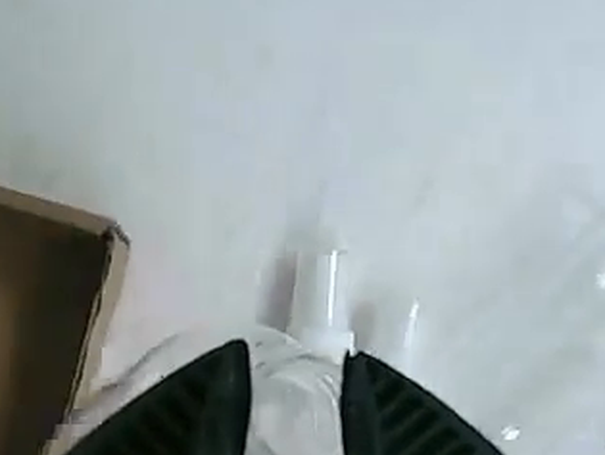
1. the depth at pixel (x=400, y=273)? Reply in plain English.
The camera is 278 millimeters from pixel (x=400, y=273).
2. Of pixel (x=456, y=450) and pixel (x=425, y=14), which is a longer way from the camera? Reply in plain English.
Pixel (x=425, y=14) lies farther out.
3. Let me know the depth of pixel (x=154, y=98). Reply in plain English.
It's roughly 279 millimeters from the lens.
